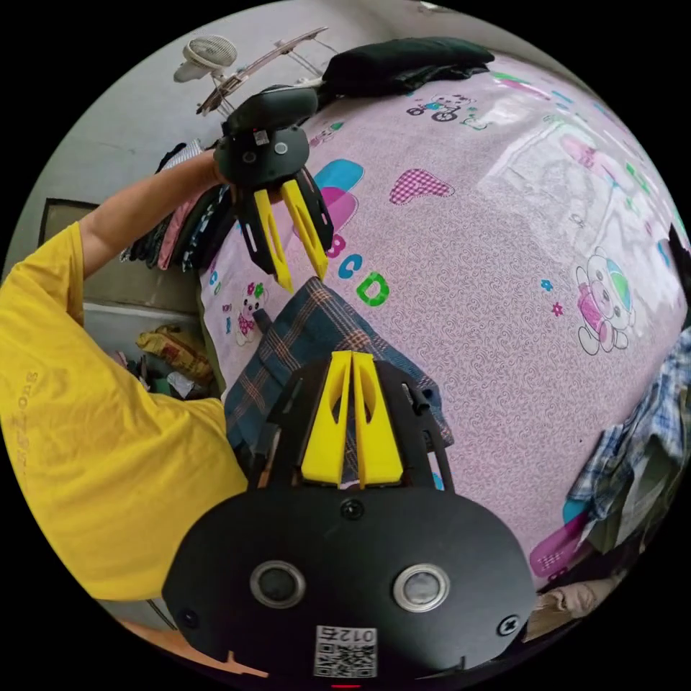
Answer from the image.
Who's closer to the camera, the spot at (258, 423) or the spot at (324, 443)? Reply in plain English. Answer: Of the spot at (324, 443) and the spot at (258, 423), the one nearer the lens is the spot at (324, 443).
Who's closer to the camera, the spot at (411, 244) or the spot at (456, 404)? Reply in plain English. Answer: Of the spot at (456, 404) and the spot at (411, 244), the one nearer the lens is the spot at (456, 404).
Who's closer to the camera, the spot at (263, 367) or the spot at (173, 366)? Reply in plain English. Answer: Of the spot at (173, 366) and the spot at (263, 367), the one nearer the lens is the spot at (263, 367).
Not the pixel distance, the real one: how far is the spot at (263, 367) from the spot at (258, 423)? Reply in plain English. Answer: A straight line from the spot at (263, 367) to the spot at (258, 423) would be 9.8 cm long.
